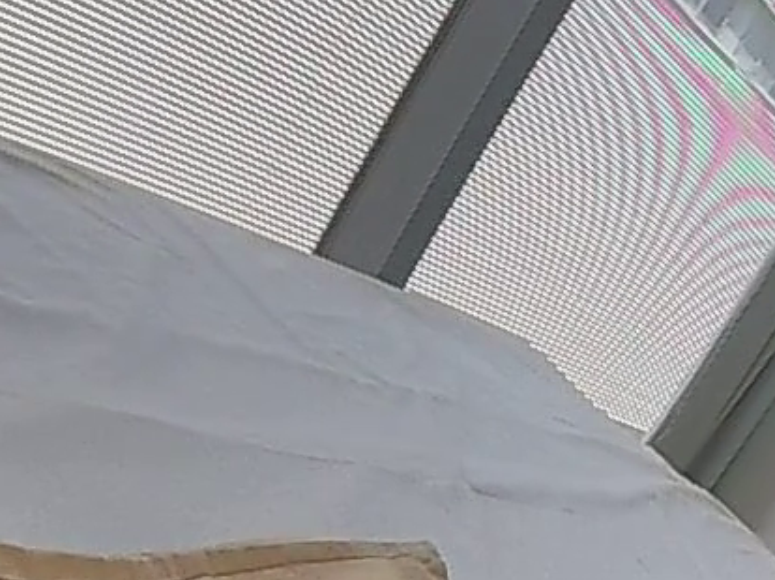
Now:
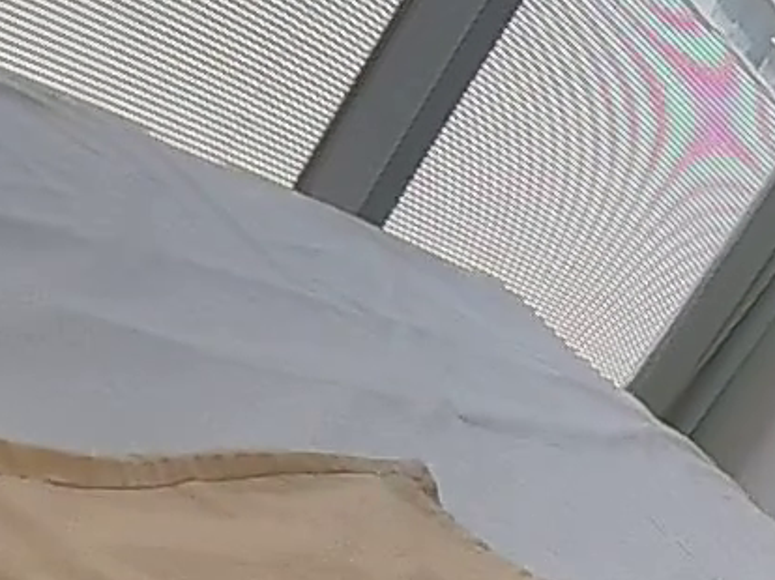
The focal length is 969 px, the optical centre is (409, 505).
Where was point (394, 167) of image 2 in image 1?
[419, 217]
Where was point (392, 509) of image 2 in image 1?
out of view
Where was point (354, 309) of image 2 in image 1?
[372, 380]
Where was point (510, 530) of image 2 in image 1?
out of view
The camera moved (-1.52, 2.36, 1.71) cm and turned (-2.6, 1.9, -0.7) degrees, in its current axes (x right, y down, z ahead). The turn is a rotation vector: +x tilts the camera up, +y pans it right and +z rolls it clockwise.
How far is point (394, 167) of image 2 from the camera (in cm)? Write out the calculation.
Match in image 1: (419, 217)
Lens distortion: too large to triangulate
Estimated depth ≈ 150.3 cm
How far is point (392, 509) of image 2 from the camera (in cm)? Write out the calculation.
Match in image 1: out of view, so can't triangulate
Estimated depth ≈ 51.9 cm
